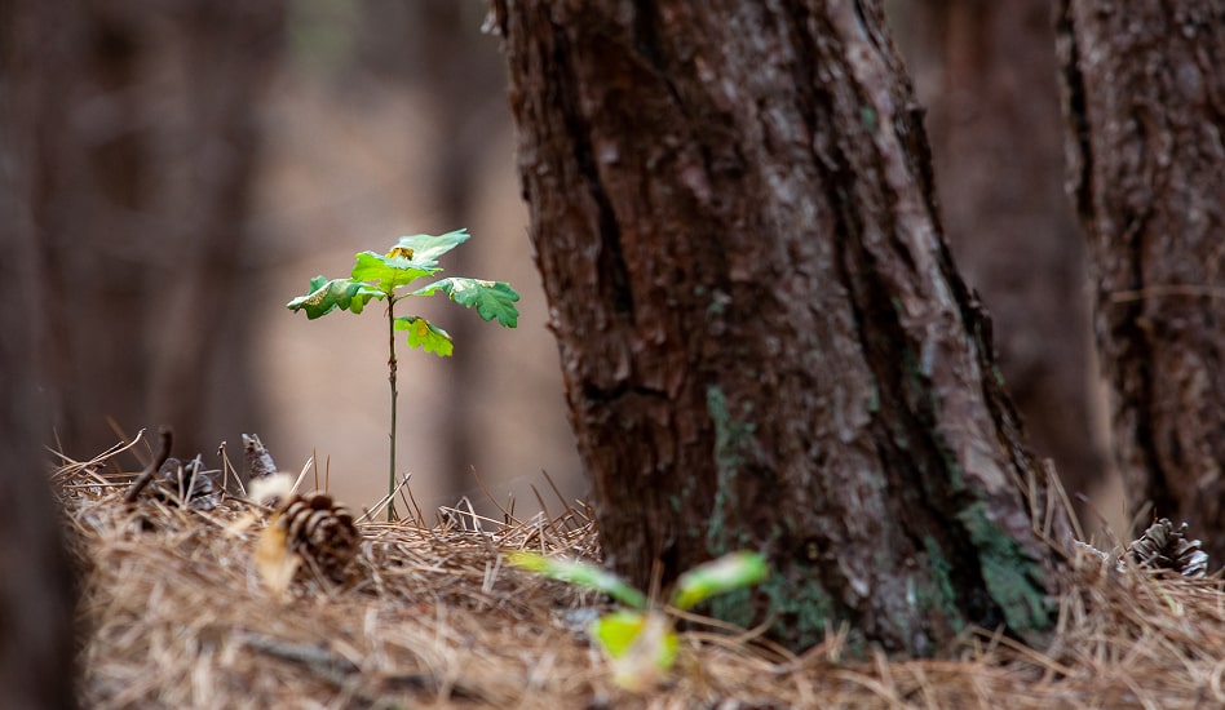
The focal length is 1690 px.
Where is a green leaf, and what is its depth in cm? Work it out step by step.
Position in the image: (580, 576)
Endpoints: (511, 554), (645, 598)
Size in pixels = sqrt((645 - 511)^2 + (598 - 554)^2) = 141 px
True size ≈ 7.1 cm
Depth = focal length * true size / size in pixels = 1690 * 7.1 / 141 = 85.1 cm
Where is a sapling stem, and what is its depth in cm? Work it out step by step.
Position in the image: (393, 408)
Endpoints: (388, 294), (390, 522)
Size in pixels = sqrt((390 - 388)^2 + (522 - 294)^2) = 228 px
True size ≈ 16.0 cm
Depth = focal length * true size / size in pixels = 1690 * 16.0 / 228 = 118.6 cm
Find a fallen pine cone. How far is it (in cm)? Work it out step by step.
Position in the image: (308, 540)
Endpoints: (257, 566), (352, 517)
Size in pixels = sqrt((352 - 257)^2 + (566 - 517)^2) = 107 px
True size ≈ 6.1 cm
Depth = focal length * true size / size in pixels = 1690 * 6.1 / 107 = 96.3 cm
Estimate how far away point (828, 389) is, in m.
0.947
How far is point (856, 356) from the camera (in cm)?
95.2
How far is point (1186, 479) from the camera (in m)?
1.544
